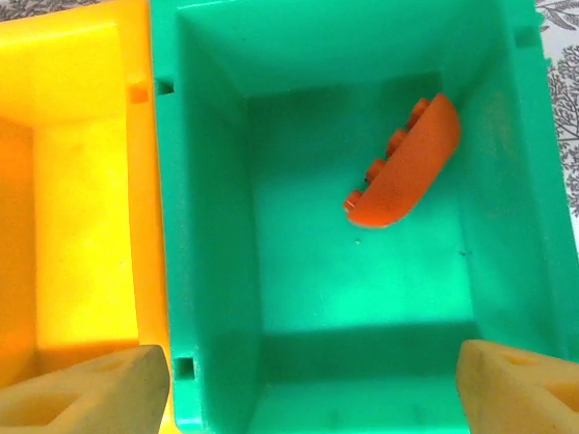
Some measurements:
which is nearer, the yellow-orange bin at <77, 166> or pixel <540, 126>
pixel <540, 126>
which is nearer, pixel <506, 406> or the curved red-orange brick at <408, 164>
pixel <506, 406>
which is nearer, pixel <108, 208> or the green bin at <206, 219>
the green bin at <206, 219>
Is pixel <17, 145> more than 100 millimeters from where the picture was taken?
yep
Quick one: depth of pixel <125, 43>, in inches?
5.4 inches
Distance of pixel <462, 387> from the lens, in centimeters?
9.1 centimeters
